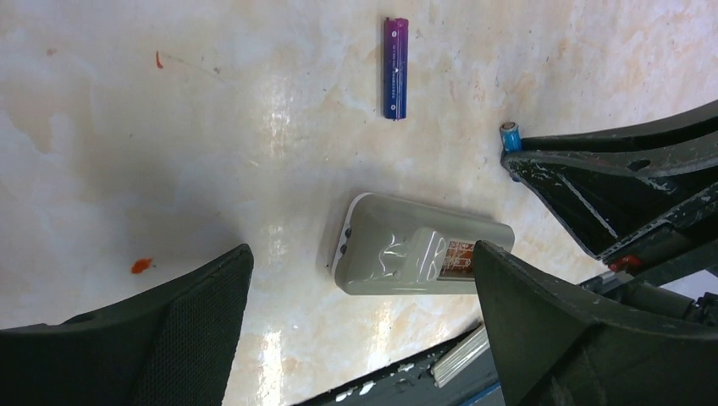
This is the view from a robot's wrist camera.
Tell me the distance between the camera and the spot at pixel (494,292). (Unit: centimetres)

12.6 centimeters

How far does the camera sit from the spot at pixel (335,259) in centimetres?

17.6 centimeters

the depth at the spot at pixel (257,381) in centimetres?

17.4 centimeters

